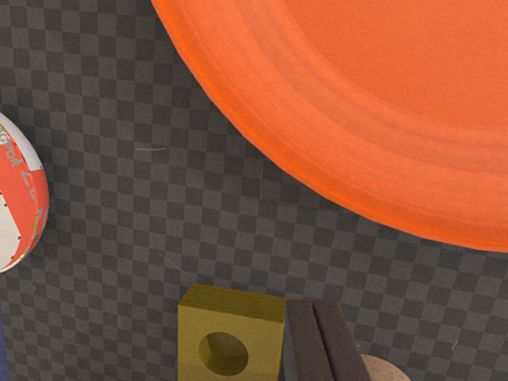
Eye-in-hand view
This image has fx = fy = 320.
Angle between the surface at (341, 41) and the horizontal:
0 deg
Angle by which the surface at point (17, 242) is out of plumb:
50 deg
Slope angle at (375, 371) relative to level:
87 deg
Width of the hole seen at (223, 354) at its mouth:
2.4 cm
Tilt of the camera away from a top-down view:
18 deg
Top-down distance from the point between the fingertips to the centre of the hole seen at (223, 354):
5.6 cm
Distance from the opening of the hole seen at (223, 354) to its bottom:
1.2 cm
